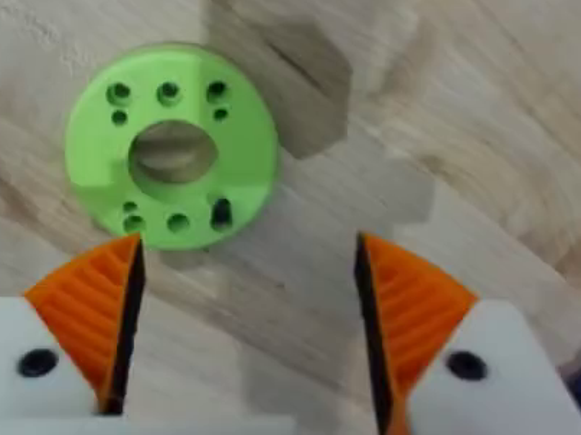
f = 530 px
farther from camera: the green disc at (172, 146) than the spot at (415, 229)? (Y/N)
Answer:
N
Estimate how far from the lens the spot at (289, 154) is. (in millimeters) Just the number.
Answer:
244
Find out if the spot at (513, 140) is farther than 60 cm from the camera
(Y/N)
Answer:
N
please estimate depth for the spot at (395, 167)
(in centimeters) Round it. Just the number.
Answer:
26
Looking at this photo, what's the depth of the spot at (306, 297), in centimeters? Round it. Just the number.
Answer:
29
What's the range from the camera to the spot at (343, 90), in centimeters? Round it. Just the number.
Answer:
23
